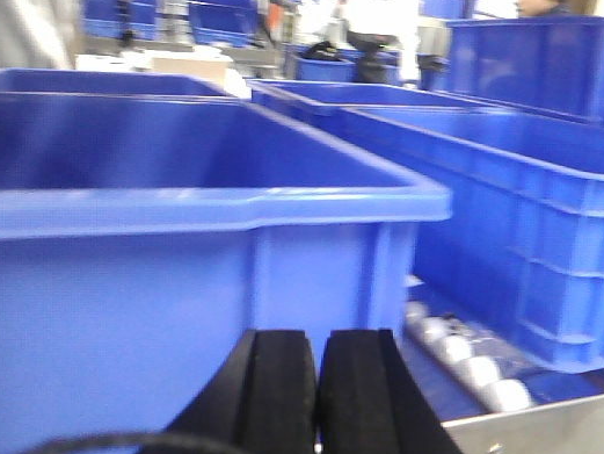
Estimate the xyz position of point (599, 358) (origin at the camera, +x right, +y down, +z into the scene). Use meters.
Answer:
(0.243, 0.107, 0.474)

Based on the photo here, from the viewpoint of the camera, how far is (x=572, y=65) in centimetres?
95.6

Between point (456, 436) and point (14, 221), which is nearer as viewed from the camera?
point (14, 221)

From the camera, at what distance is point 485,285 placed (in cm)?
52.7

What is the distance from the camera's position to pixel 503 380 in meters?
0.449

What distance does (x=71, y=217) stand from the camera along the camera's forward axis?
243 mm

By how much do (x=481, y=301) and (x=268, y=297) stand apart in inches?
11.55

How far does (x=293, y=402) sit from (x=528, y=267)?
42.8 centimetres

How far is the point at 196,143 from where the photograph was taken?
2.256ft

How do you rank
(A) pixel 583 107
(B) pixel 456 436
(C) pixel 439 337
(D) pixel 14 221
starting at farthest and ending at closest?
(A) pixel 583 107, (C) pixel 439 337, (B) pixel 456 436, (D) pixel 14 221

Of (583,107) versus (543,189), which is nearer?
(543,189)

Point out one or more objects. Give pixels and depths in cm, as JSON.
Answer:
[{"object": "smooth-walled blue crate", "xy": [182, 286], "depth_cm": 28.5}]

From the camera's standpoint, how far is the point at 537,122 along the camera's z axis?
84.5cm

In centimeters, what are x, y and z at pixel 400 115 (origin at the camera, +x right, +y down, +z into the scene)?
(14.3, -16.1, 82.4)

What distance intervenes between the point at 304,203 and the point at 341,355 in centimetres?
18.3

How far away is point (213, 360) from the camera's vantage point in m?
0.308

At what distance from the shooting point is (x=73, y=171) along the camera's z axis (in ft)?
2.128

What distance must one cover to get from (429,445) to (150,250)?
211 millimetres
